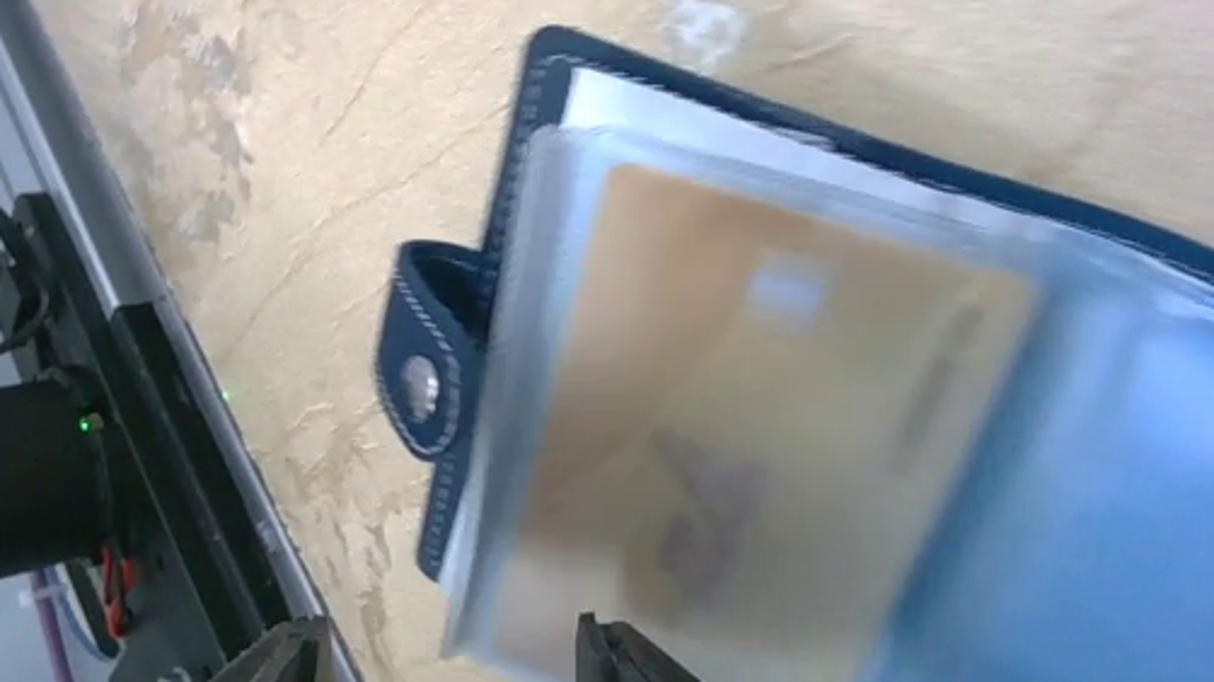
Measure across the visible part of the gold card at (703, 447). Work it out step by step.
Real size ≈ 5.6 cm
Edge pixels: (550, 404), (939, 514)
Size in the image = √((939 − 550)² + (514 − 404)²) = 404 px
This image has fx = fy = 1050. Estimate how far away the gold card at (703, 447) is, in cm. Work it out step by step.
Depth = focal length × real size / size in the image = 1050 × 5.6 / 404 = 14.6 cm
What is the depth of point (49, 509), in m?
0.332
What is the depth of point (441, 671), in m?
0.248
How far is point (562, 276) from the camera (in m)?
0.150
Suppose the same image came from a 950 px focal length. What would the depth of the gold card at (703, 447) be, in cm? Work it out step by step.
Depth = focal length × real size / size in the image = 950 × 5.6 / 404 = 13.2 cm
